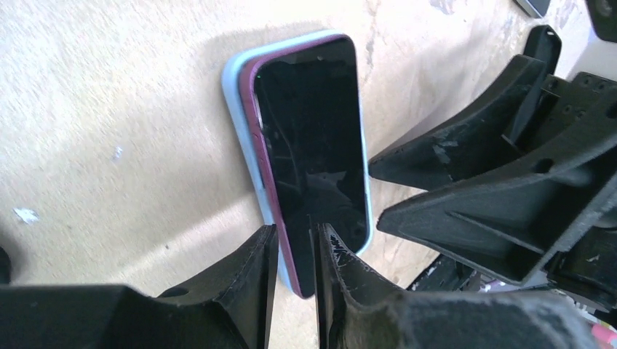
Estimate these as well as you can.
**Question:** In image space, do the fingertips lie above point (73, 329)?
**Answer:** Yes.

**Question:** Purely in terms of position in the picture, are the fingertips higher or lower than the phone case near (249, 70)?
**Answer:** In the picture, the fingertips appear lower than the phone case near (249, 70).

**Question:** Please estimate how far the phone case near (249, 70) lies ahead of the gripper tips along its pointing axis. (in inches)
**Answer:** Estimated 1.6 in.

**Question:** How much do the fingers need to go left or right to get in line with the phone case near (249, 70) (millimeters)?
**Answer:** 19 mm to the left, more or less.

